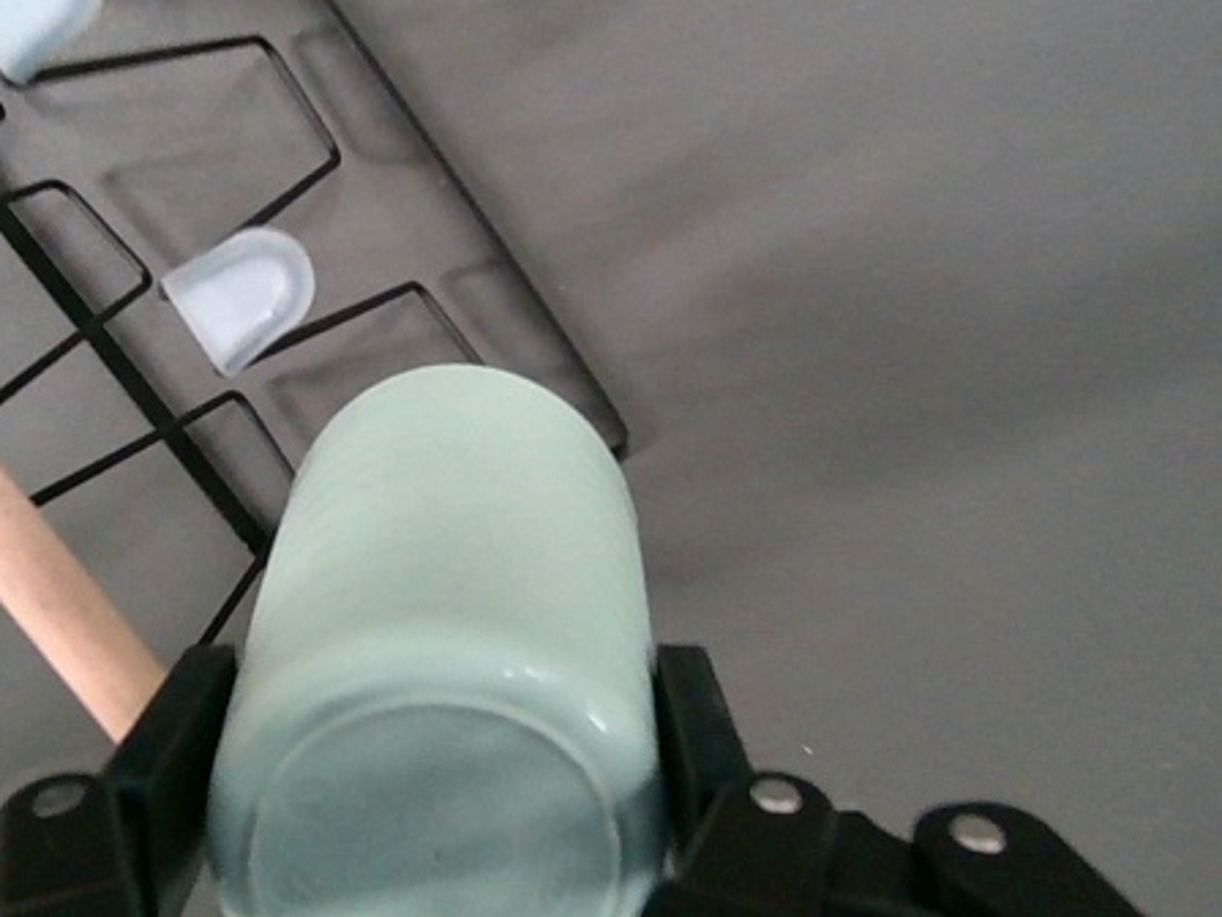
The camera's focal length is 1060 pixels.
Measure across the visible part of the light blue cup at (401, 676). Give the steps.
Actual size ≈ 5.4 cm
Edge pixels: (241, 676), (647, 676)
Size in pixels = 647 − 241 = 406 px
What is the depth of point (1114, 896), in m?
0.10
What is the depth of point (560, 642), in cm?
13.2
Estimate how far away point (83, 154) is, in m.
0.34
